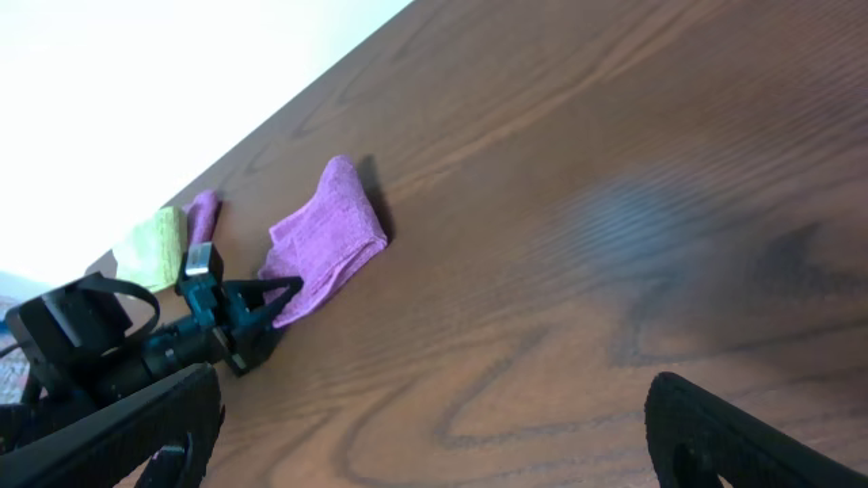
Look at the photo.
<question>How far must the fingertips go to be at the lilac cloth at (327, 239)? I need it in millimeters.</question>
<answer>372 millimeters.</answer>
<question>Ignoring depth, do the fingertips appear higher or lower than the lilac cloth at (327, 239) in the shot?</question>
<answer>Lower.</answer>
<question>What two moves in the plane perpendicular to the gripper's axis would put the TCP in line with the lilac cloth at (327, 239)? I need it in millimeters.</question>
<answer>107 millimeters left and 113 millimeters down.</answer>
